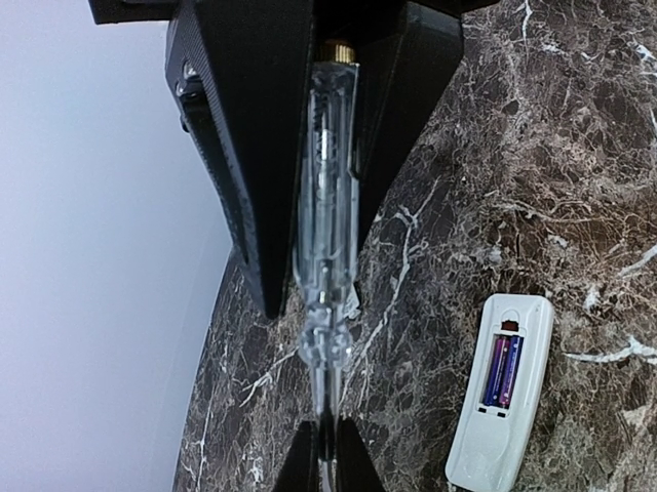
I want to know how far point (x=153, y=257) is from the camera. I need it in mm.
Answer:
Around 552 mm
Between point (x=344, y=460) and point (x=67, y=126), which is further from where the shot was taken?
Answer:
Point (x=67, y=126)
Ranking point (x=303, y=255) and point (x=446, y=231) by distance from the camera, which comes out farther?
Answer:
Point (x=446, y=231)
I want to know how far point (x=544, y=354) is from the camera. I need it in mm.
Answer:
Around 175 mm
